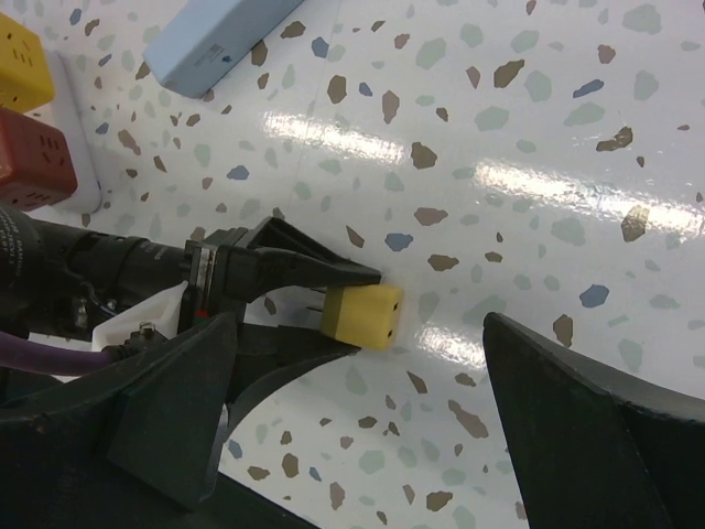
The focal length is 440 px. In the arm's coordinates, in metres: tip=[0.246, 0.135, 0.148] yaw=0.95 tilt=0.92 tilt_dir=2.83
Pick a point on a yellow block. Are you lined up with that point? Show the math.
Yellow block: pixel (22, 56)
Spot straight below the gripper: (438, 295)
Gap right in the image: about -0.311 m
Gap up in the image: about 0.179 m
Image right, in the arm's axes = (cos(yaw), sin(yaw)) = (cos(0.95), sin(0.95)) = (0.582, 0.813)
Image up, in the arm's axes = (-sin(yaw), cos(yaw)) = (-0.813, 0.582)
Move = gap right * image right + gap up * image up = -0.311 * (0.582, 0.813) + 0.179 * (-0.813, 0.582) = (-0.327, -0.149) m
Target = tip + move = (0.246, 0.135) + (-0.327, -0.149) = (-0.081, -0.014) m
Length of the move = sqrt((-0.327)^2 + (-0.149)^2) = 0.359 m
Lined up (within 0.02 m)? 0.359 >= 0.02, so no
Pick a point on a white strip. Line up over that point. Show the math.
White strip: pixel (83, 165)
Spot straight below the gripper: (438, 295)
Gap right in the image: about -0.299 m
Gap up in the image: about 0.102 m
Image right, in the arm's axes = (cos(yaw), sin(yaw)) = (cos(0.95), sin(0.95)) = (0.582, 0.813)
Image up, in the arm's axes = (-sin(yaw), cos(yaw)) = (-0.813, 0.582)
Move = gap right * image right + gap up * image up = -0.299 * (0.582, 0.813) + 0.102 * (-0.813, 0.582) = (-0.257, -0.184) m
Target = tip + move = (0.246, 0.135) + (-0.257, -0.184) = (-0.011, -0.049) m
Length of the move = sqrt((-0.257)^2 + (-0.184)^2) = 0.316 m
Already lined up (within 0.02 m)? 0.316 >= 0.02, so no
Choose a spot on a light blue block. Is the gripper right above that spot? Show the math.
Light blue block: pixel (215, 45)
Spot straight below the gripper: (438, 295)
Gap right in the image: about -0.146 m
Gap up in the image: about 0.168 m
Image right, in the arm's axes = (cos(yaw), sin(yaw)) = (cos(0.95), sin(0.95)) = (0.582, 0.813)
Image up, in the arm's axes = (-sin(yaw), cos(yaw)) = (-0.813, 0.582)
Move = gap right * image right + gap up * image up = -0.146 * (0.582, 0.813) + 0.168 * (-0.813, 0.582) = (-0.222, -0.021) m
Target = tip + move = (0.246, 0.135) + (-0.222, -0.021) = (0.024, 0.114) m
Length of the move = sqrt((-0.222)^2 + (-0.021)^2) = 0.223 m
Lined up (within 0.02 m)? 0.223 >= 0.02, so no
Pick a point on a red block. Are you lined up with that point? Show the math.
Red block: pixel (33, 160)
Spot straight below the gripper: (438, 295)
Gap right in the image: about -0.276 m
Gap up in the image: about 0.093 m
Image right, in the arm's axes = (cos(yaw), sin(yaw)) = (cos(0.95), sin(0.95)) = (0.582, 0.813)
Image up, in the arm's axes = (-sin(yaw), cos(yaw)) = (-0.813, 0.582)
Move = gap right * image right + gap up * image up = -0.276 * (0.582, 0.813) + 0.093 * (-0.813, 0.582) = (-0.236, -0.170) m
Target = tip + move = (0.246, 0.135) + (-0.236, -0.170) = (0.010, -0.035) m
Length of the move = sqrt((-0.236)^2 + (-0.170)^2) = 0.291 m
Lined up (within 0.02 m)? 0.291 >= 0.02, so no
